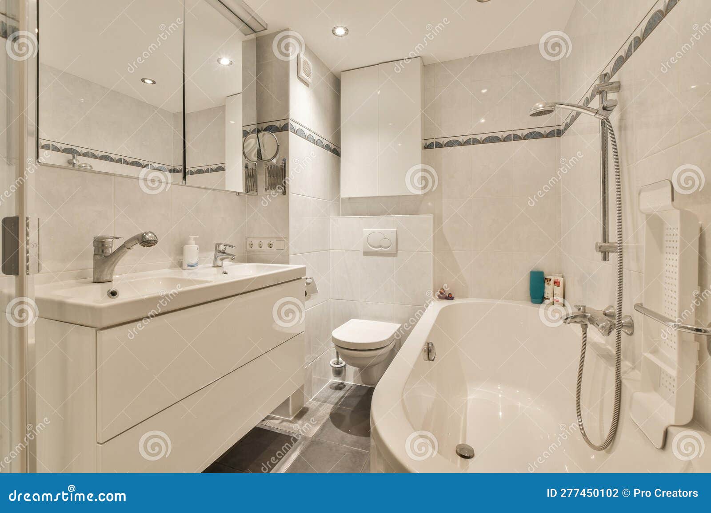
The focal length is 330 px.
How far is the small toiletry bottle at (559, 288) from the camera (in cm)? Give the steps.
Endpoints: (558, 275), (558, 303)
Real size ≈ 18.1 cm
Apparent size = 303 − 275 = 28 px
Distance = focal length × real size / apparent size = 330 × 18.1 / 28 = 213.3 cm
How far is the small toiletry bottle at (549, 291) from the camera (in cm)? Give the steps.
Endpoints: (549, 274), (548, 304)
Real size ≈ 19.0 cm
Apparent size = √((549 − 548)² + (304 − 274)²) = 30 px
Distance = focal length × real size / apparent size = 330 × 19.0 / 30 = 209.0 cm
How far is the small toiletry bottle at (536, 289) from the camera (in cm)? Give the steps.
Endpoints: (536, 270), (536, 304)
Real size ≈ 22.4 cm
Apparent size = 304 − 270 = 34 px
Distance = focal length × real size / apparent size = 330 × 22.4 / 34 = 217.4 cm
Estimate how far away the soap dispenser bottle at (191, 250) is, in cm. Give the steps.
Endpoints: (192, 235), (189, 268)
Real size ≈ 16.3 cm
Apparent size = √((192 − 189)² + (268 − 235)²) = 33 px
Distance = focal length × real size / apparent size = 330 × 16.3 / 33 = 163.0 cm
